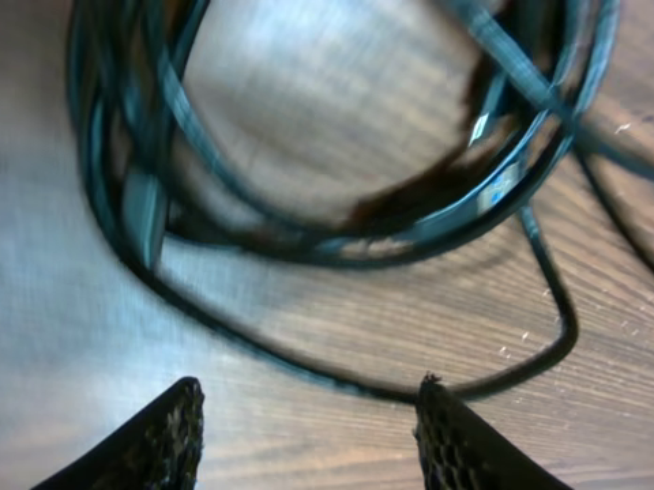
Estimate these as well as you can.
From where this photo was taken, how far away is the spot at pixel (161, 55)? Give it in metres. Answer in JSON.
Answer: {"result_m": 0.093}
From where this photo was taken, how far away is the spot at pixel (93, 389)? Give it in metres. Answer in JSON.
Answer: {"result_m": 0.136}
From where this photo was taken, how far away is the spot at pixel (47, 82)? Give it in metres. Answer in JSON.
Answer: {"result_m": 0.089}
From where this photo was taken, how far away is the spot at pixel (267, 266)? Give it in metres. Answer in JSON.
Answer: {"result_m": 0.129}
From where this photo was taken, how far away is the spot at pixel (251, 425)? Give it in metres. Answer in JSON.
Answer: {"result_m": 0.166}
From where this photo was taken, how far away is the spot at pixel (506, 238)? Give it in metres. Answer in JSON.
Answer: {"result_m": 0.151}
